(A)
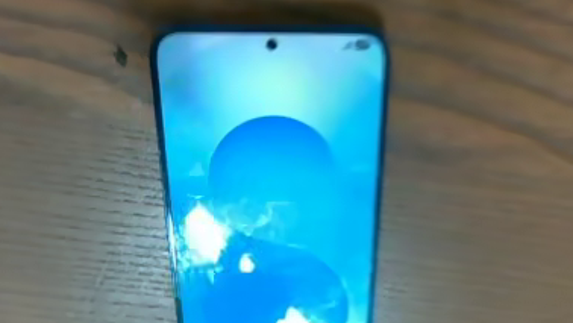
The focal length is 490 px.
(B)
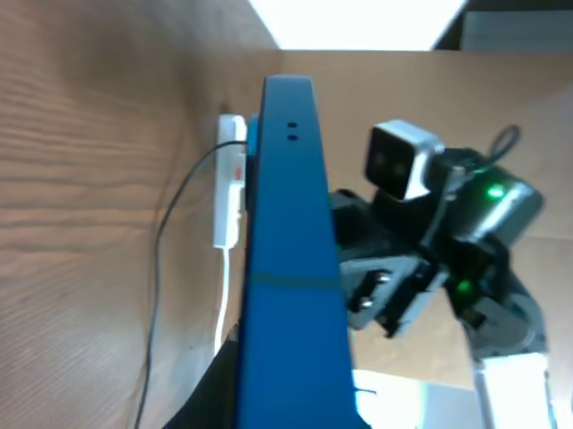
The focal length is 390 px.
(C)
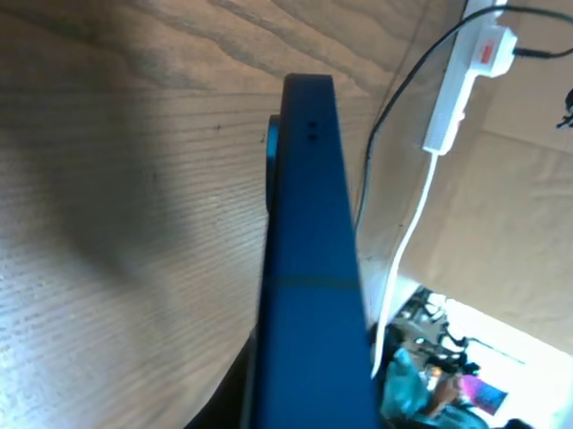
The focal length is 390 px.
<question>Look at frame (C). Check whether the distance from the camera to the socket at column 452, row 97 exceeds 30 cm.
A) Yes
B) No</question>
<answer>A</answer>
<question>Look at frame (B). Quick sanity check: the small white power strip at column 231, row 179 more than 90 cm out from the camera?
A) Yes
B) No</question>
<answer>B</answer>
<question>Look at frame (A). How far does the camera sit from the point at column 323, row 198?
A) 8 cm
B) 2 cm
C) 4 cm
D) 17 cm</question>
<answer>D</answer>
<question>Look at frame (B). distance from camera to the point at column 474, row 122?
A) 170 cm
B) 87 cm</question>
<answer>B</answer>
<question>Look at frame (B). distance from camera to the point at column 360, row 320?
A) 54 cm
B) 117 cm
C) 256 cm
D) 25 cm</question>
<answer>D</answer>
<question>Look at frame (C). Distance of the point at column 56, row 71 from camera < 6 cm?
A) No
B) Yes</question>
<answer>A</answer>
